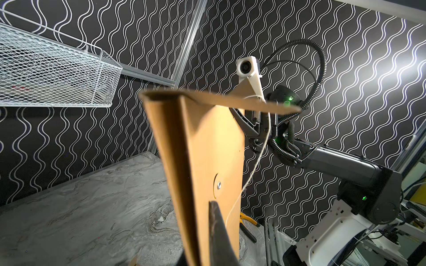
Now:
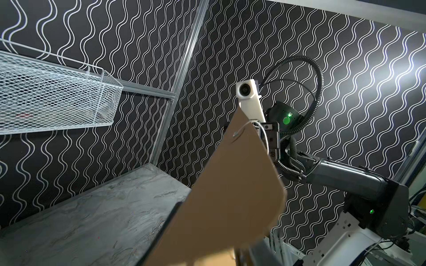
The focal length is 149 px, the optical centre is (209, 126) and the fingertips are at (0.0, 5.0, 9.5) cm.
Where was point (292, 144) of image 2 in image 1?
[290, 128]
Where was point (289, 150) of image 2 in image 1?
[287, 134]
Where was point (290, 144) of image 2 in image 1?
[288, 129]
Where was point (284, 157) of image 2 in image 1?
[281, 141]
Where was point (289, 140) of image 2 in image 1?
[287, 124]
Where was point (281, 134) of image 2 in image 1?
[279, 118]
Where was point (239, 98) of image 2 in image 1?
[239, 75]
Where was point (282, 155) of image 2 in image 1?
[279, 138]
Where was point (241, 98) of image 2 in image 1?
[241, 75]
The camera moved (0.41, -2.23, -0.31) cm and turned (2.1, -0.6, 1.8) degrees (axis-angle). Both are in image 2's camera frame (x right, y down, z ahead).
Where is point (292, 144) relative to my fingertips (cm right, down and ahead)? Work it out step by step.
Match in image 1: (290, 128)
Lens distortion: small, but non-square pixels can throw off triangulation
Depth by eye: about 28.0 cm
Right of the camera: about 15.6 cm
Down from the camera: about 3.2 cm
From the fingertips = (right, down, depth) - fingertips = (15.6, 3.2, 28.0) - (0.0, 5.0, 9.5) = (15.6, -1.8, 18.5) cm
Between the fingers? no
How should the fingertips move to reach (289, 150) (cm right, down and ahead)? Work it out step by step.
Match in image 1: (287, 134)
Lens distortion: small, but non-square pixels can throw off triangulation
Depth by eye: about 28.2 cm
Right of the camera: about 15.2 cm
Down from the camera: about 4.3 cm
From the fingertips = (right, down, depth) - fingertips = (15.2, 4.3, 28.2) - (0.0, 5.0, 9.5) = (15.2, -0.7, 18.7) cm
Between the fingers? no
